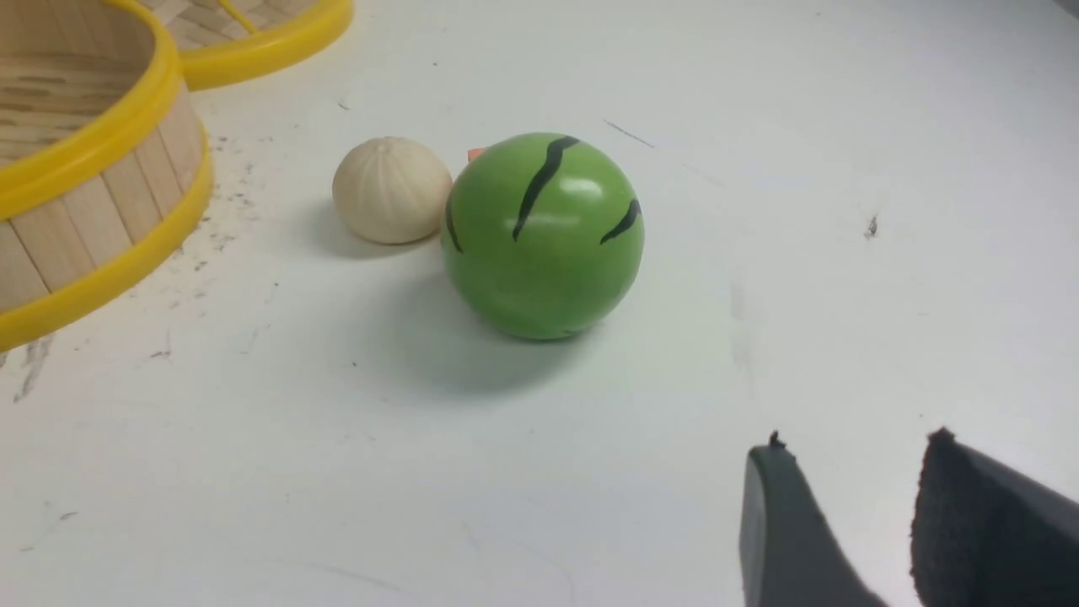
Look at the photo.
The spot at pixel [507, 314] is 29 mm above the tabletop.
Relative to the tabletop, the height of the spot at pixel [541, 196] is 68 mm.
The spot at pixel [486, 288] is 39 mm above the tabletop.
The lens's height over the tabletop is 211 mm.
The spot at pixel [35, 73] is 28 mm above the tabletop.
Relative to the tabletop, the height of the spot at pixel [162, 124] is 49 mm.
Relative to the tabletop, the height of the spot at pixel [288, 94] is 0 mm.
